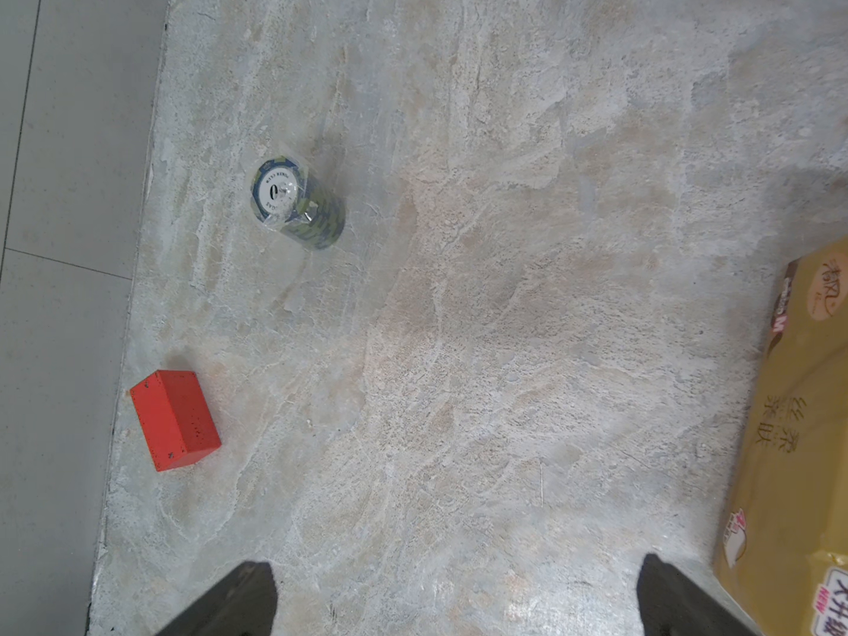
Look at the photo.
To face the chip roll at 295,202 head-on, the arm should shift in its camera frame up.
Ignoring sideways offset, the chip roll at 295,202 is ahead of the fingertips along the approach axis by 18 centimetres.
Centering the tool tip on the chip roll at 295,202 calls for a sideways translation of 9 centimetres left.
